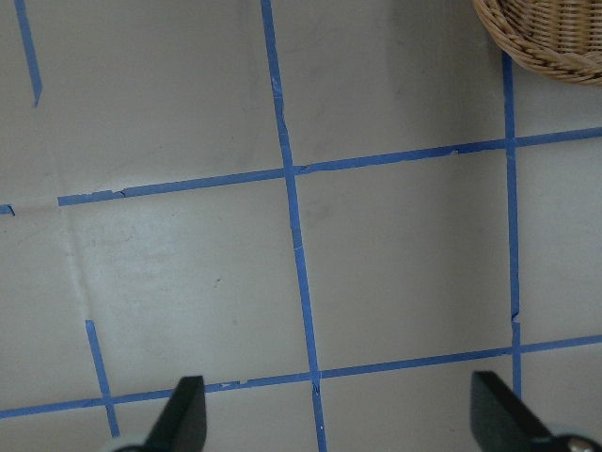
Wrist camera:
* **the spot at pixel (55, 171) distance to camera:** 459 mm.
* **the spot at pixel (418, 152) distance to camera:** 460 mm.
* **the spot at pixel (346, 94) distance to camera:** 448 mm.
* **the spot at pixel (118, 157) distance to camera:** 457 mm.
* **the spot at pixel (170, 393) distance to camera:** 511 mm.
